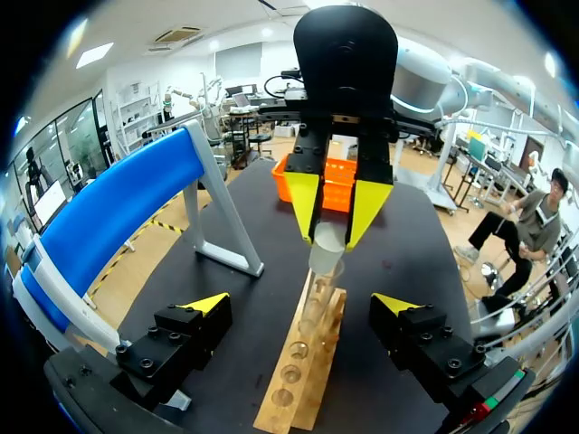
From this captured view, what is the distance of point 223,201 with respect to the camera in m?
0.249

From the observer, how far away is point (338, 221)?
468mm

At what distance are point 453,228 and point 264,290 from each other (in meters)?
2.224

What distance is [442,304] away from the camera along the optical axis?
0.289 meters

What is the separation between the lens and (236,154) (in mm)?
2421

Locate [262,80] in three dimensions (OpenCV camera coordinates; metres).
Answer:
(-1.004, -4.046, 4.141)

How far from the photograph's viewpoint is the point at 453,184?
247.1 centimetres

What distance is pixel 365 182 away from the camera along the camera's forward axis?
97mm

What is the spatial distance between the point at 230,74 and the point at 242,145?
397.6cm

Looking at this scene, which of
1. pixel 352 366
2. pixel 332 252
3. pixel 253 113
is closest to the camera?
pixel 332 252

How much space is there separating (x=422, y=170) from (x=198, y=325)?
363.9cm

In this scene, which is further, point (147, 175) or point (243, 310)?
point (243, 310)

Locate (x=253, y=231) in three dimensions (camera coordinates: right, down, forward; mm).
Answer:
(-104, 10, 435)

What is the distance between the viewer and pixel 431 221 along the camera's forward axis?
48.9cm

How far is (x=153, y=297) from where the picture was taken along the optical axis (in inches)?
11.14

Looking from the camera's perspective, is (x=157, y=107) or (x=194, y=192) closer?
(x=194, y=192)

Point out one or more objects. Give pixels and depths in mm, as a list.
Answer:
- rack (302,379): 152 mm
- tube (326,259): 100 mm

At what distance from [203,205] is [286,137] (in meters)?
2.332
